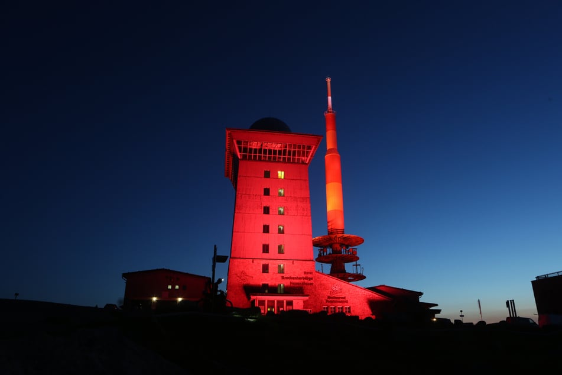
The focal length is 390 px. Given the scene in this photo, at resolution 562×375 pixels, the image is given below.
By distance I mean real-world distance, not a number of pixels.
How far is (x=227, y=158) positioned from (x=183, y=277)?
22.5 metres

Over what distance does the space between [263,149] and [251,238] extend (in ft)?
48.5

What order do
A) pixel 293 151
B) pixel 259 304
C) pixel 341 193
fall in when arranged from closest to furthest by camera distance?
1. pixel 259 304
2. pixel 293 151
3. pixel 341 193

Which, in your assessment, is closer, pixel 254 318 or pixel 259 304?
pixel 254 318

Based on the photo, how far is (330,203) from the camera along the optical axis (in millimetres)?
75750

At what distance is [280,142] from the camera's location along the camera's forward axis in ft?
207

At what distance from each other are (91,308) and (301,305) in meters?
37.4

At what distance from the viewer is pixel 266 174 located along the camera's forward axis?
6178 cm

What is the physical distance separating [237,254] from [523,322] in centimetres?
3526

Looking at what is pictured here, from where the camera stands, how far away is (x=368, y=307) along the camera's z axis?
57.2 meters

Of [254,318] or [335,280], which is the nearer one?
[254,318]

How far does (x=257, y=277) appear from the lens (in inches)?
2186

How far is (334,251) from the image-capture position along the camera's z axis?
74938 mm

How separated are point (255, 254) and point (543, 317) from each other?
43.5 metres

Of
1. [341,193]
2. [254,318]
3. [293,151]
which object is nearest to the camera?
[254,318]

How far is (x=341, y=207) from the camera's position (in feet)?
246

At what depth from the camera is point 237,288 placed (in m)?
54.6

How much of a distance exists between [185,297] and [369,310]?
29.1m

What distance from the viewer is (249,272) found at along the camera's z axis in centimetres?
5556

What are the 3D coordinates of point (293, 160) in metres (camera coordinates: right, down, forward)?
(2.03, -4.41, 63.69)

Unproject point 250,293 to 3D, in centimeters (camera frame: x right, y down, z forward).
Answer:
(-424, 1457, 5369)

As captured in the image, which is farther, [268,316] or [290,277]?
[290,277]

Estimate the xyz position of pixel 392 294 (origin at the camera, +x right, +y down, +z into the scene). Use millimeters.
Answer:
(19953, 19161, 69438)
